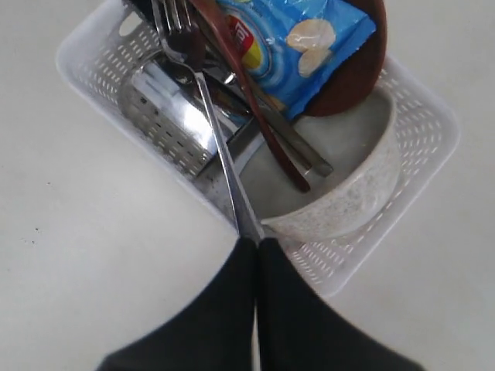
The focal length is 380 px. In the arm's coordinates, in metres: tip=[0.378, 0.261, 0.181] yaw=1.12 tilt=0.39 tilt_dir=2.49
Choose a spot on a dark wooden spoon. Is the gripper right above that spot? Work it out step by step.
Dark wooden spoon: at (263, 131)
Where the gripper would land: (231, 232)
Error right in the image ≈ 0.023 m
Error up in the image ≈ 0.065 m
Image right, in the arm's axes = (cos(yaw), sin(yaw)) = (cos(1.12), sin(1.12)) = (0.436, 0.900)
Image up, in the arm's axes = (-sin(yaw), cos(yaw)) = (-0.900, 0.436)
Move = error right × image right + error up × image up = 0.023 × (0.436, 0.900) + 0.065 × (-0.900, 0.436) = (-0.048, 0.049) m
Goal = tip + move = (0.378, 0.261) + (-0.048, 0.049) = (0.330, 0.310) m
Distance to move = √((-0.048)² + 0.049²) = 0.069 m
Lined up (within 0.02 m)? 0.069 ≥ 0.02, so no
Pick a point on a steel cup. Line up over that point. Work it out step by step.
Steel cup: at (166, 104)
Where the gripper would land: (231, 232)
Error right in the image ≈ -0.043 m
Error up in the image ≈ 0.080 m
Image right, in the arm's axes = (cos(yaw), sin(yaw)) = (cos(1.12), sin(1.12)) = (0.436, 0.900)
Image up, in the arm's axes = (-sin(yaw), cos(yaw)) = (-0.900, 0.436)
Move = error right × image right + error up × image up = -0.043 × (0.436, 0.900) + 0.080 × (-0.900, 0.436) = (-0.091, -0.004) m
Goal = tip + move = (0.378, 0.261) + (-0.091, -0.004) = (0.287, 0.257) m
Distance to move = √((-0.091)² + (-0.004)²) = 0.091 m
Lined up before the move (within 0.02 m)? 0.091 ≥ 0.02, so no
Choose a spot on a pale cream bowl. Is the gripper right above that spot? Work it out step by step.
Pale cream bowl: at (348, 205)
Where the gripper would land: (231, 232)
Error right in the image ≈ 0.064 m
Error up in the image ≈ 0.018 m
Image right, in the arm's axes = (cos(yaw), sin(yaw)) = (cos(1.12), sin(1.12)) = (0.436, 0.900)
Image up, in the arm's axes = (-sin(yaw), cos(yaw)) = (-0.900, 0.436)
Move = error right × image right + error up × image up = 0.064 × (0.436, 0.900) + 0.018 × (-0.900, 0.436) = (0.012, 0.065) m
Goal = tip + move = (0.378, 0.261) + (0.012, 0.065) = (0.390, 0.326) m
Distance to move = √(0.012² + 0.065²) = 0.066 m
Lined up (within 0.02 m)? 0.066 ≥ 0.02, so no
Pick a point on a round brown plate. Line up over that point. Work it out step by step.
Round brown plate: at (353, 73)
Where the gripper would land: (231, 232)
Error right in the image ≈ 0.073 m
Error up in the image ≈ 0.099 m
Image right, in the arm's axes = (cos(yaw), sin(yaw)) = (cos(1.12), sin(1.12)) = (0.436, 0.900)
Image up, in the arm's axes = (-sin(yaw), cos(yaw)) = (-0.900, 0.436)
Move = error right × image right + error up × image up = 0.073 × (0.436, 0.900) + 0.099 × (-0.900, 0.436) = (-0.057, 0.109) m
Goal = tip + move = (0.378, 0.261) + (-0.057, 0.109) = (0.321, 0.370) m
Distance to move = √((-0.057)² + 0.109²) = 0.123 m
Lined up before the move (within 0.02 m)? 0.123 ≥ 0.02, so no
